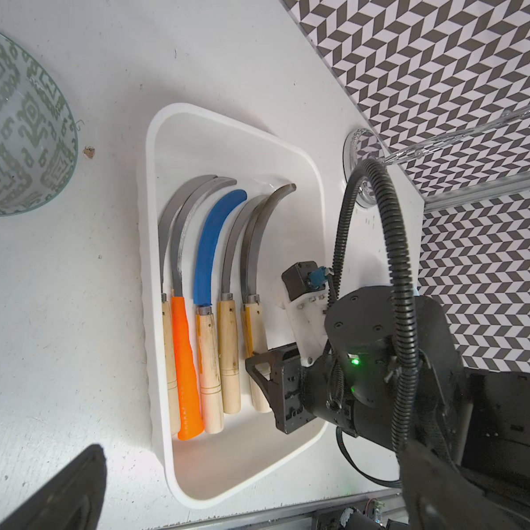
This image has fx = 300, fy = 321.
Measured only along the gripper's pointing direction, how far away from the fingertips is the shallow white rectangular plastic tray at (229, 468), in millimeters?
Around 136 mm
